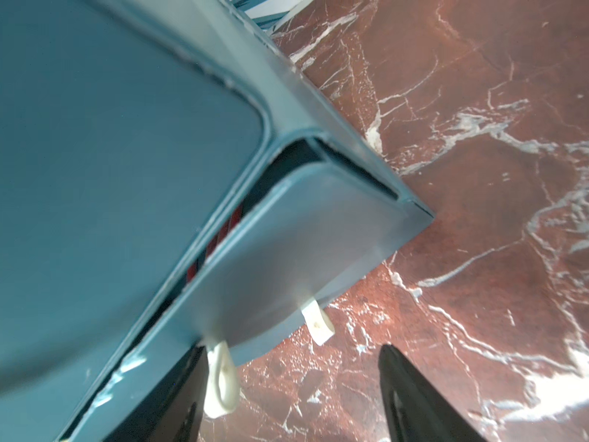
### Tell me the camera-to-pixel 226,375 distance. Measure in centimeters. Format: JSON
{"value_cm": 10.3}

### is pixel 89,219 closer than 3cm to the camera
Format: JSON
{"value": false}

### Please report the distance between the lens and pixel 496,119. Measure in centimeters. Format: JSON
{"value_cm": 14.9}

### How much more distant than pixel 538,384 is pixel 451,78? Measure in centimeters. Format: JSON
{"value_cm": 3.7}

